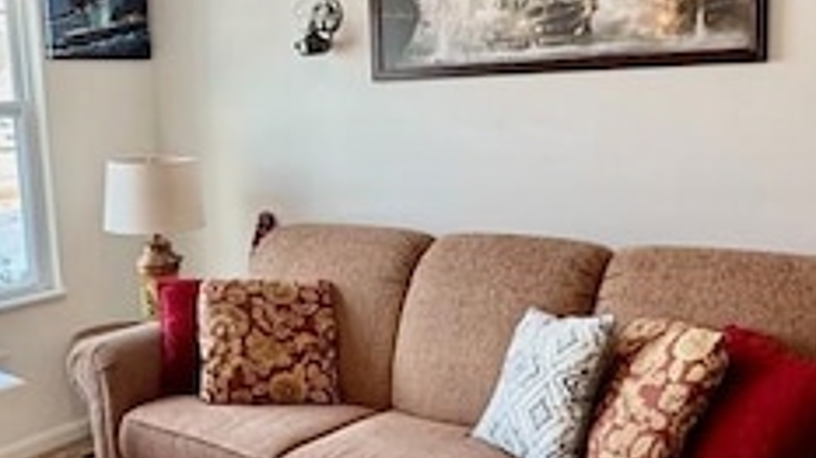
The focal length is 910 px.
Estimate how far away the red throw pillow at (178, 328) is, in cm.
282.8
